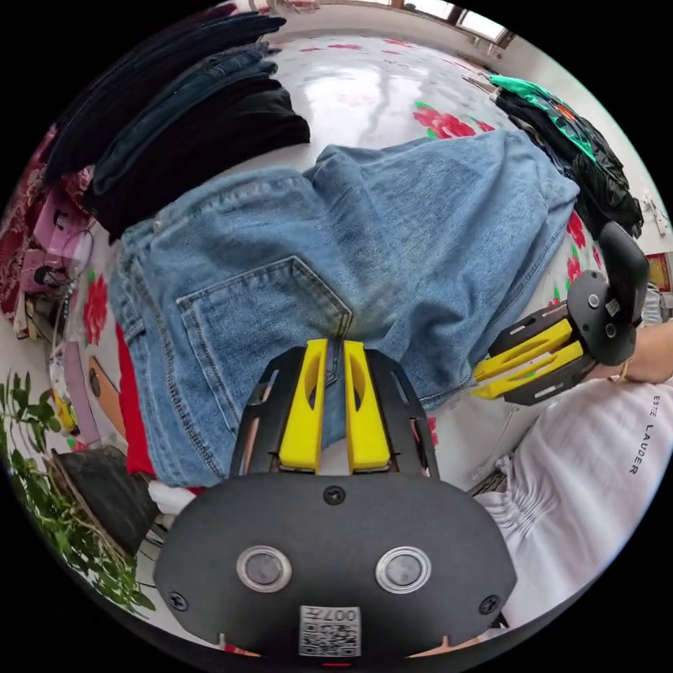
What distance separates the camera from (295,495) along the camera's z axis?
0.146ft
